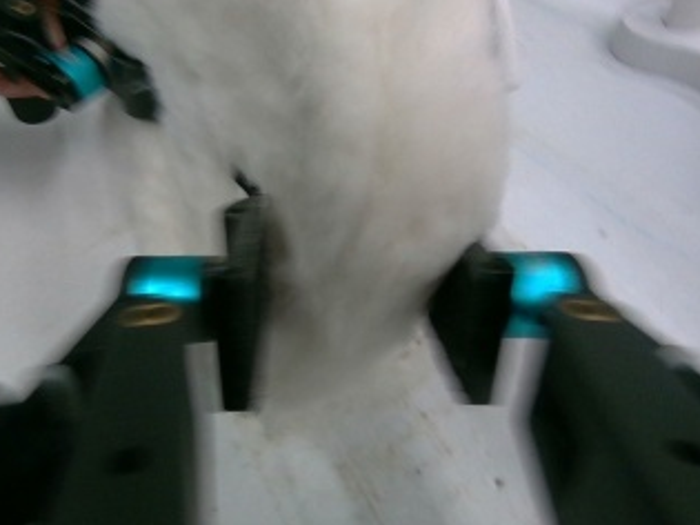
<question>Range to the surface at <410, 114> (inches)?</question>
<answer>3.7 in</answer>
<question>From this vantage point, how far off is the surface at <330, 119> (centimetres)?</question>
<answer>9.3 cm</answer>
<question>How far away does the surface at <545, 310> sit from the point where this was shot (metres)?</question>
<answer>0.081 m</answer>
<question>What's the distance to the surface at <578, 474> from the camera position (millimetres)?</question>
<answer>65 mm</answer>
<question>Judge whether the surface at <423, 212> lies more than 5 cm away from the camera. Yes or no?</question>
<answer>yes</answer>
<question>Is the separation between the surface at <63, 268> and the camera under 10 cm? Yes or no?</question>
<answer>no</answer>
